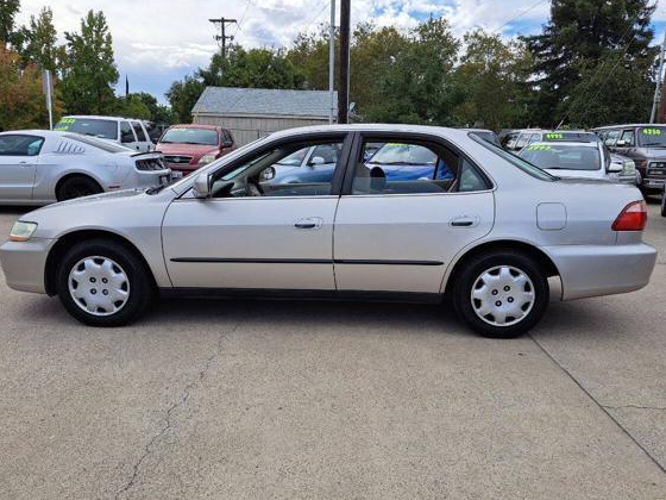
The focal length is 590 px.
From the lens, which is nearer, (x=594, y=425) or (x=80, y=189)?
(x=594, y=425)

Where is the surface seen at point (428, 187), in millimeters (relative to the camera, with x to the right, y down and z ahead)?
(762, -497, 4663)

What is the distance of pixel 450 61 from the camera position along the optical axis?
4673cm

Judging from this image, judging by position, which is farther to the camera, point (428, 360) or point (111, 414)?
point (428, 360)

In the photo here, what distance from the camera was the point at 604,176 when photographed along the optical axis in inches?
415

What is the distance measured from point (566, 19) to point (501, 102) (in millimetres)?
8236

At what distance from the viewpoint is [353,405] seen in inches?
136

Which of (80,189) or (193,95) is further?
(193,95)

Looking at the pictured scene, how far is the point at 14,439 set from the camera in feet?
10.2

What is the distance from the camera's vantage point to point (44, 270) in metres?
4.81

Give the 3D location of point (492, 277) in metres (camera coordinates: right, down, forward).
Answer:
(1.22, 0.21, 4.43)

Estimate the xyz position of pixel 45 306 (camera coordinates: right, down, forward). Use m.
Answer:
(-2.59, 0.51, 5.40)

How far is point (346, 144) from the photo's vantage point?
15.4 feet

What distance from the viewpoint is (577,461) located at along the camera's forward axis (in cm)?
287

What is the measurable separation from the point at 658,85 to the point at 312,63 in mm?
37570

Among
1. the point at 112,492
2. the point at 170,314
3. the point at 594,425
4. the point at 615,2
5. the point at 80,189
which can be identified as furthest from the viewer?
the point at 615,2

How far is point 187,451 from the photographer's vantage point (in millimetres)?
2977

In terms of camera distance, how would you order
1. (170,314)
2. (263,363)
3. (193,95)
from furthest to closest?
(193,95) > (170,314) > (263,363)

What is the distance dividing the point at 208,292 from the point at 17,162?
758 cm

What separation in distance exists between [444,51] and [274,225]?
28.2 meters

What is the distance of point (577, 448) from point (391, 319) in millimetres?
2196

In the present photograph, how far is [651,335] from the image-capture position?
15.5 feet

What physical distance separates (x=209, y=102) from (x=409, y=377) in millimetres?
36733
